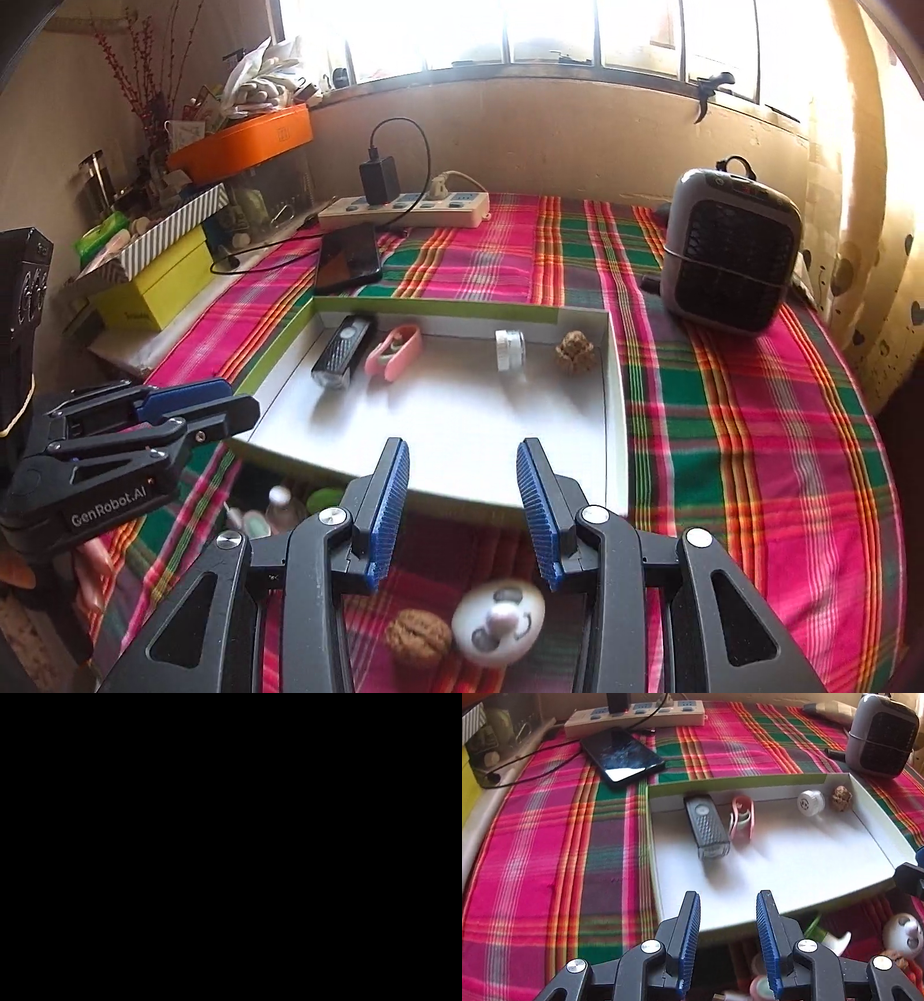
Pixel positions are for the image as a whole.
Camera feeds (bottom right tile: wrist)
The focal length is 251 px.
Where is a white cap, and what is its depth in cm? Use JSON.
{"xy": [810, 802], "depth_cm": 25.1}
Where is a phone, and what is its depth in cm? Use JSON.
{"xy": [622, 757], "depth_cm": 29.8}
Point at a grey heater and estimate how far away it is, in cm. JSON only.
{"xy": [880, 737], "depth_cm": 30.1}
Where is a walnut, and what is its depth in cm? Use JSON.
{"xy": [843, 798], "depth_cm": 26.1}
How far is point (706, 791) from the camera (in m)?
0.245
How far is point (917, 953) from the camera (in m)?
0.148
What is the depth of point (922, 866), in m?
0.152
